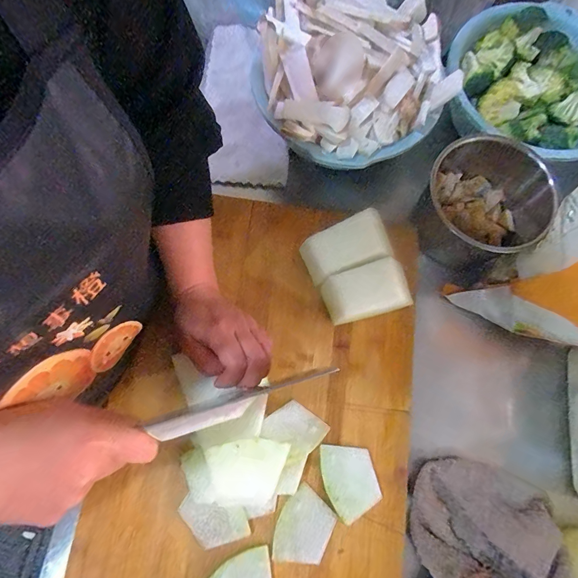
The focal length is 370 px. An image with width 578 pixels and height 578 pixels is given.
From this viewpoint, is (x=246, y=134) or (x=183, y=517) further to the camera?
(x=246, y=134)

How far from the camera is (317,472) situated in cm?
36.9

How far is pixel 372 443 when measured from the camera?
0.379 metres

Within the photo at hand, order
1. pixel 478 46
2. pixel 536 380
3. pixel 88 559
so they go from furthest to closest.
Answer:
1. pixel 478 46
2. pixel 536 380
3. pixel 88 559

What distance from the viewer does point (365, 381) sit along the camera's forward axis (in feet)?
1.290

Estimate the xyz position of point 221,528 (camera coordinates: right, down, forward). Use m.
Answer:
(-0.064, 0.229, 0.349)

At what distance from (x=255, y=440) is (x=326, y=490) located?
9.0 centimetres

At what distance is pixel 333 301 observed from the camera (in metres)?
0.388

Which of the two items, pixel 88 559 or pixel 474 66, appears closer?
pixel 88 559

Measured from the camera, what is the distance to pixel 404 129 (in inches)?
15.73

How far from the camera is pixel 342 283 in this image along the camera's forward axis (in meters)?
0.371

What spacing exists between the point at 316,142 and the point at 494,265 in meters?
0.239

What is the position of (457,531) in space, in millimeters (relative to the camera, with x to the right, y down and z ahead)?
(169, 244, 368)

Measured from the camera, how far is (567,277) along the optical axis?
34.4 centimetres

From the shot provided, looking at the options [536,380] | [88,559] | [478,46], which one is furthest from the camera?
[478,46]

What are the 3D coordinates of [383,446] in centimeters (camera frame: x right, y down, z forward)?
(9.8, 16.4, 37.9)

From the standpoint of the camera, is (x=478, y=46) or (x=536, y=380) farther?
(x=478, y=46)

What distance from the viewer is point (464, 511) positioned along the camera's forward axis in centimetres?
36.4

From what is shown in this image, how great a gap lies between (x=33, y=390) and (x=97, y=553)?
0.702ft

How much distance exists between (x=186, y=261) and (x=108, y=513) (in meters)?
0.254

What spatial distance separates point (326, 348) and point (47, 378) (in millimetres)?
255

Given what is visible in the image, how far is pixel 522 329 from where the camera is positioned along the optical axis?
40.3cm

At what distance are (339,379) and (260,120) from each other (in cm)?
33.7
